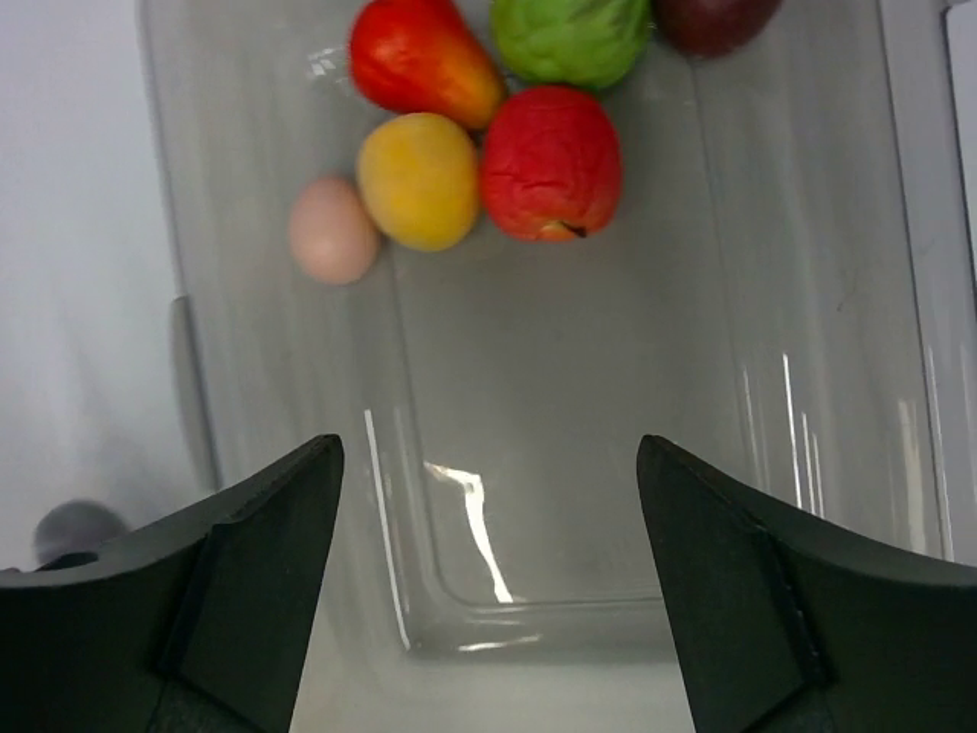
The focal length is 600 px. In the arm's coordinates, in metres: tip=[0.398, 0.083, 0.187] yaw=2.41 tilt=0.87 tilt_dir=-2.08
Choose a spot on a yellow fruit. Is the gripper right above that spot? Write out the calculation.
Yellow fruit: pixel (417, 180)
Where the gripper would land: (578, 398)
Offset right in the picture ~ -0.064 m
Offset up in the picture ~ 0.103 m
Picture right, in the arm's axes = (cos(yaw), sin(yaw)) = (cos(2.41), sin(2.41)) = (-0.744, 0.668)
Picture up, in the arm's axes = (-sin(yaw), cos(yaw)) = (-0.668, -0.744)
Move = offset right * picture right + offset up * picture up = -0.064 * (-0.744, 0.668) + 0.103 * (-0.668, -0.744) = (-0.021, -0.119) m
Target = tip + move = (0.398, 0.083) + (-0.021, -0.119) = (0.377, -0.036) m
Length of the move = sqrt((-0.021)**2 + (-0.119)**2) = 0.121 m
Lined up (within 0.02 m)? 0.121 >= 0.02, so no
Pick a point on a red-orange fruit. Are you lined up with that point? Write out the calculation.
Red-orange fruit: pixel (420, 58)
Where the gripper would land: (578, 398)
Offset right in the picture ~ -0.064 m
Offset up in the picture ~ 0.161 m
Picture right, in the arm's axes = (cos(yaw), sin(yaw)) = (cos(2.41), sin(2.41)) = (-0.744, 0.668)
Picture up, in the arm's axes = (-sin(yaw), cos(yaw)) = (-0.668, -0.744)
Move = offset right * picture right + offset up * picture up = -0.064 * (-0.744, 0.668) + 0.161 * (-0.668, -0.744) = (-0.060, -0.163) m
Target = tip + move = (0.398, 0.083) + (-0.060, -0.163) = (0.338, -0.080) m
Length of the move = sqrt((-0.060)**2 + (-0.163)**2) = 0.174 m
Lined up (within 0.02 m)? 0.174 >= 0.02, so no
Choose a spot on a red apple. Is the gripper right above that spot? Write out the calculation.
Red apple: pixel (550, 161)
Where the gripper would land: (578, 398)
Offset right in the picture ~ -0.002 m
Offset up in the picture ~ 0.106 m
Picture right, in the arm's axes = (cos(yaw), sin(yaw)) = (cos(2.41), sin(2.41)) = (-0.744, 0.668)
Picture up, in the arm's axes = (-sin(yaw), cos(yaw)) = (-0.668, -0.744)
Move = offset right * picture right + offset up * picture up = -0.002 * (-0.744, 0.668) + 0.106 * (-0.668, -0.744) = (-0.069, -0.080) m
Target = tip + move = (0.398, 0.083) + (-0.069, -0.080) = (0.329, 0.003) m
Length of the move = sqrt((-0.069)**2 + (-0.080)**2) = 0.106 m
Lined up (within 0.02 m)? 0.106 >= 0.02, so no
